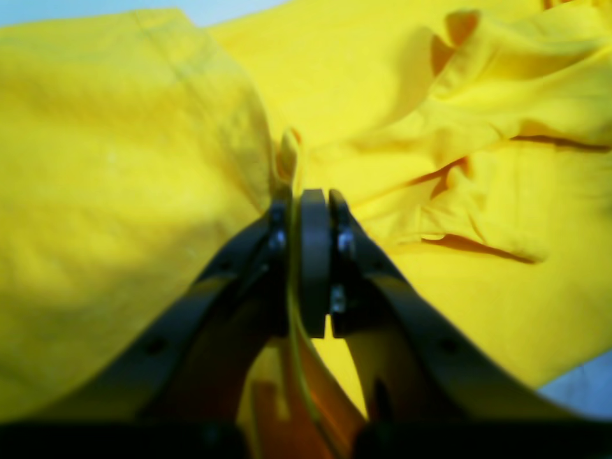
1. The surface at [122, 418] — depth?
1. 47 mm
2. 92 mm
1
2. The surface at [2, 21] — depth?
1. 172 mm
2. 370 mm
1
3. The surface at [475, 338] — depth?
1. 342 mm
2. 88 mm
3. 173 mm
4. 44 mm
3
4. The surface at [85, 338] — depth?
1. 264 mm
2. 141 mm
2
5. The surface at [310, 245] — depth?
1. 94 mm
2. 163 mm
1
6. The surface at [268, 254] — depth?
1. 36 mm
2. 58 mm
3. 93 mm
3
